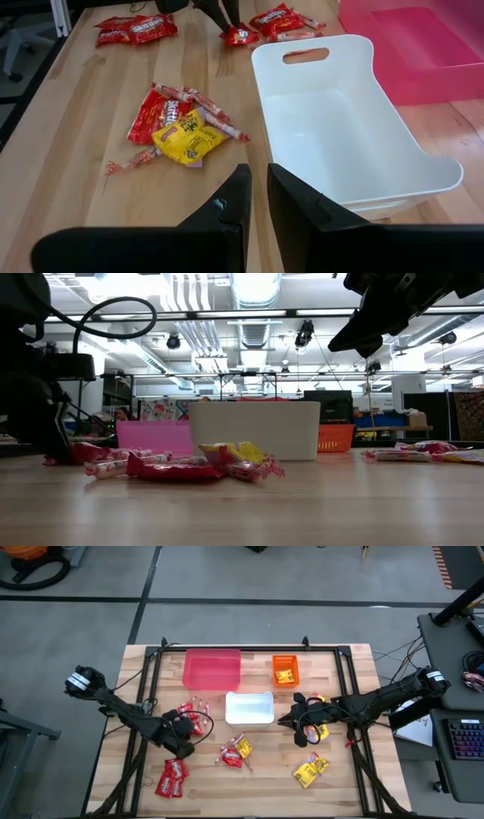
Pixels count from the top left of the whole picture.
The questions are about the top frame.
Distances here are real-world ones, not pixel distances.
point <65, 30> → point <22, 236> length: 0.407 m
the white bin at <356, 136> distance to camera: 0.290 m
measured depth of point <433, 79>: 0.279 m
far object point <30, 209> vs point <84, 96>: point <84, 96>
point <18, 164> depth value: 0.304 m
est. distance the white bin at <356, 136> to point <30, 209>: 0.377 m
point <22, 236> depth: 0.251 m
